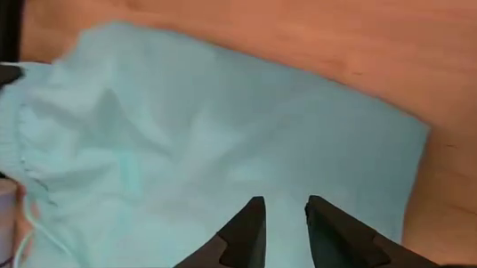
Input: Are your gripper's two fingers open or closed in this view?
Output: They are open, with a gap between them.
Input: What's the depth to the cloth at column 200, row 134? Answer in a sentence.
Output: Its depth is about 22.5 cm.
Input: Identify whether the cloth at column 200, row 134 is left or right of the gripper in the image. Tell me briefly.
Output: left
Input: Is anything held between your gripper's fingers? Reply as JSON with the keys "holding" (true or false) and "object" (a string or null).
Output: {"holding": false, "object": null}
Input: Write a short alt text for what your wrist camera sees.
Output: Gripper above light blue fabric on a wooden surface
